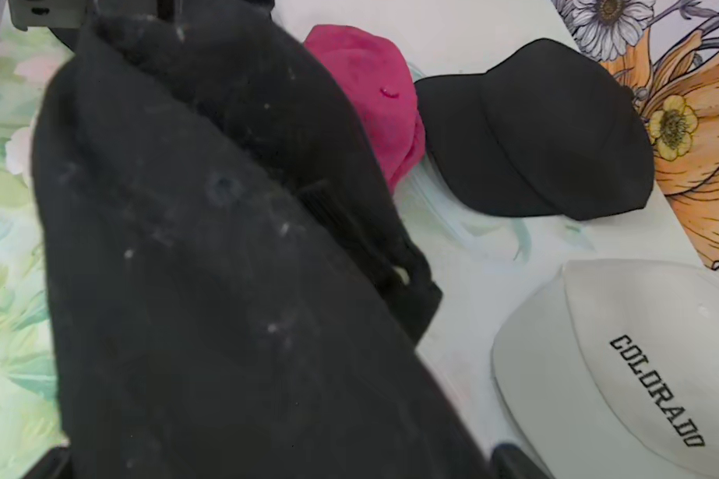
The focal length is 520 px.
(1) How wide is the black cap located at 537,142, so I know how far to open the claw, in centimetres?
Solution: 19.3 cm
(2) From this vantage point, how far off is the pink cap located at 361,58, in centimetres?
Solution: 49.9 cm
